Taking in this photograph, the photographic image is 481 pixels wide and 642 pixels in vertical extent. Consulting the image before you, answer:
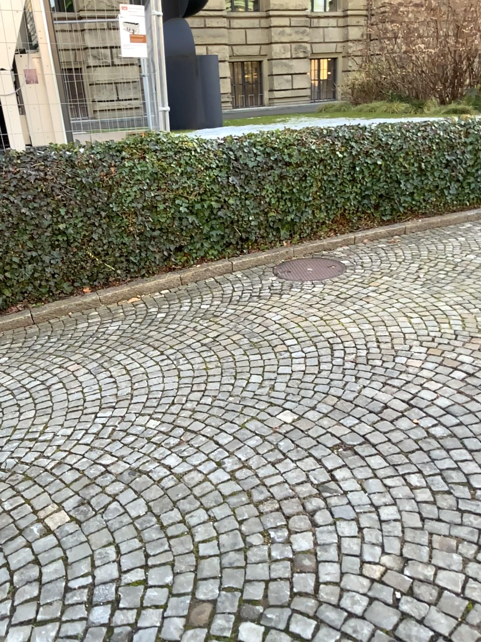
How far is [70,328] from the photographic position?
183 inches

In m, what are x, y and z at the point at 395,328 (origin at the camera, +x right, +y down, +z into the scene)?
(1.19, 0.11, 4.01)

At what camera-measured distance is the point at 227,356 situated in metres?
3.85

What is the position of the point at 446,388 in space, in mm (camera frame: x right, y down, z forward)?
(1247, 451, 3193)

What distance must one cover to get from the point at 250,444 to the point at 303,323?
1585mm

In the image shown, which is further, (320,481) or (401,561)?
(320,481)

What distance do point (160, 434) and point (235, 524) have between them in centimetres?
88

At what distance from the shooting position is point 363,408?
3.08m

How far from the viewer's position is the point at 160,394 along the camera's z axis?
345cm

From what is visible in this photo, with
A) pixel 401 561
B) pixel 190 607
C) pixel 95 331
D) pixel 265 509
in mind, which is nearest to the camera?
pixel 190 607

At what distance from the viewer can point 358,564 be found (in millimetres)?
2031

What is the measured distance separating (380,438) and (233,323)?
6.14 feet

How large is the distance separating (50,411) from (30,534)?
3.62 ft

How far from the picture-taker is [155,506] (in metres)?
2.47

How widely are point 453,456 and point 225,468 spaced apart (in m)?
1.14

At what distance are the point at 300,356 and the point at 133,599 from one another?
211 centimetres

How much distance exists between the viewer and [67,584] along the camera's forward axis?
6.81 ft

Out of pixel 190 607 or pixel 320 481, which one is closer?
pixel 190 607

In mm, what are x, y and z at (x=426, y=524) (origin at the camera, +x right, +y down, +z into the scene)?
(778, 875, 2205)

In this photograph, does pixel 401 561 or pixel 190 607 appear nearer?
pixel 190 607

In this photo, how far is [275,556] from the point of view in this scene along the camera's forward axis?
6.90 feet

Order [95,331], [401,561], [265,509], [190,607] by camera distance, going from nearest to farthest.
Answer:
1. [190,607]
2. [401,561]
3. [265,509]
4. [95,331]

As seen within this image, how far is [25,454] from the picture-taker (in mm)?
2984
